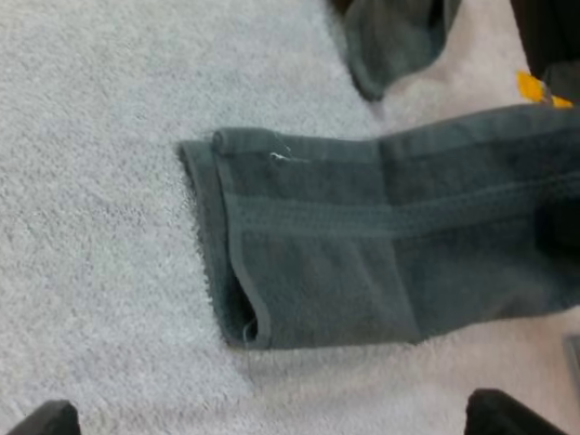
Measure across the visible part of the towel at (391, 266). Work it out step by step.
Physical span ≈ 14.1 cm
Opposite edges: (381, 138), (397, 340)
Apparent span = √((397 − 381)² + (340 − 138)²) = 203 px
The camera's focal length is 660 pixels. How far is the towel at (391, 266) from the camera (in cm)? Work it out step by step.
Depth = focal length × physical span / apparent span = 660 × 14.1 / 203 = 45.8 cm
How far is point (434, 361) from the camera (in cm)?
45.2
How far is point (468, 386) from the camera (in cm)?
47.0
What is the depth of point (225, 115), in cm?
38.8
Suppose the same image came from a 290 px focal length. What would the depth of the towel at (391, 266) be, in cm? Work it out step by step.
Depth = focal length × physical span / apparent span = 290 × 14.1 / 203 = 20.1 cm
